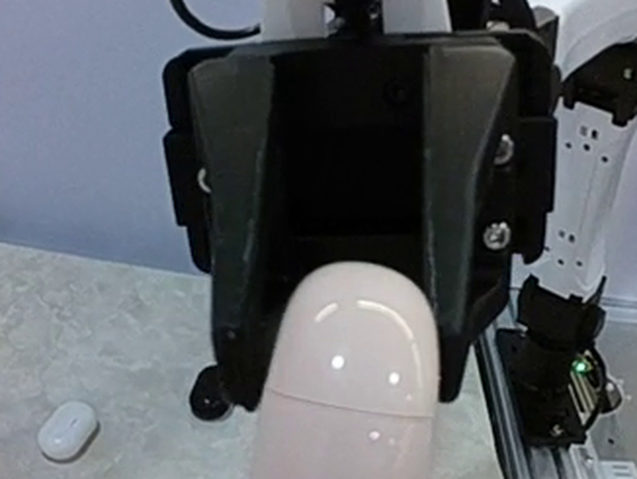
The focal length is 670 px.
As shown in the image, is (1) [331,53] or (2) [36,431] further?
(2) [36,431]

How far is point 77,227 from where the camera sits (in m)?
0.896

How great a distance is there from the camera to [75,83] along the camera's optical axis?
80.7 cm

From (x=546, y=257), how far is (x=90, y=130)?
58.6cm

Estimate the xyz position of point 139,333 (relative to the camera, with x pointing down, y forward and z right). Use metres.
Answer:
(0.105, 0.713, -0.197)

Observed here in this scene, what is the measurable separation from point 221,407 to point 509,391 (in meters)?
0.306

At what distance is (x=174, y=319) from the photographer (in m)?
0.744

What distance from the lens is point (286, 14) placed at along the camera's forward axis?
0.168m

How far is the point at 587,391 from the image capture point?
67.6 cm

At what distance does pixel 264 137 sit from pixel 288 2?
0.186ft

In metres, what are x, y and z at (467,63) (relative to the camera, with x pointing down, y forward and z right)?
(-0.037, 0.136, 0.032)

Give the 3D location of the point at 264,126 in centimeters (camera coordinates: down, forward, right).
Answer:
(-2.2, 13.0, -1.1)

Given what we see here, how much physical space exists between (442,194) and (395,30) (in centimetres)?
7.3

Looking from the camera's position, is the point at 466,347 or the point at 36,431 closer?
the point at 466,347

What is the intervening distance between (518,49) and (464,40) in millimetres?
20

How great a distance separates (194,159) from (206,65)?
0.092ft

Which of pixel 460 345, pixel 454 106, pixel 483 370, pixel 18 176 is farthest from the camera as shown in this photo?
pixel 18 176

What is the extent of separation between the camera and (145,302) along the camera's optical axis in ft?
2.532

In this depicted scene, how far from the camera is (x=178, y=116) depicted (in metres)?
0.168

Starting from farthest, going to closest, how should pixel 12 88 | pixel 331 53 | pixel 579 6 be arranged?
pixel 12 88 > pixel 579 6 > pixel 331 53

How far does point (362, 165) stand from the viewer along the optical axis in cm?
16.2

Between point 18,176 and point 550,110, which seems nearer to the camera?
point 550,110

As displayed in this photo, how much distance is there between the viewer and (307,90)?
152mm
